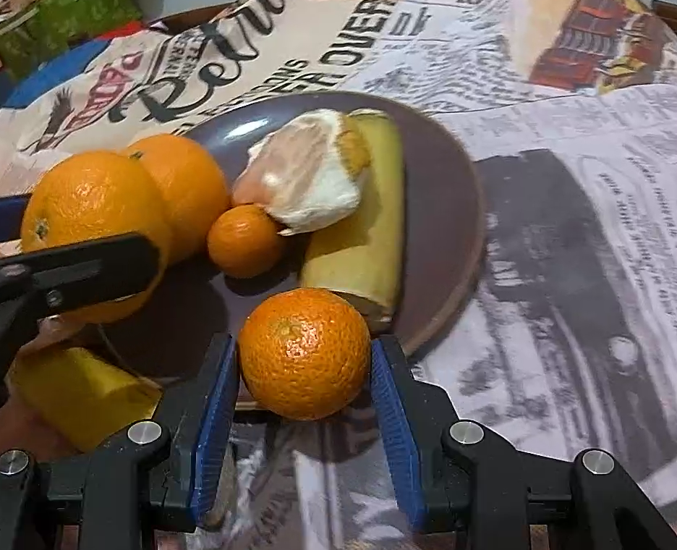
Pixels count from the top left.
**Work out how far the tiny mandarin seen at (244, 239) is from the camera's viewpoint. [meters] Number only.**
0.180

**Work out how far the small mandarin seen at (304, 353) is from the camera's viewpoint. [meters] Number only.**
0.105

**Which one is more distant from the lens: the spot at (398, 440) or the spot at (627, 116)?**
spot at (627, 116)

**The spot at (448, 375) and the spot at (435, 491): which of them is farther from the lens?**
spot at (448, 375)

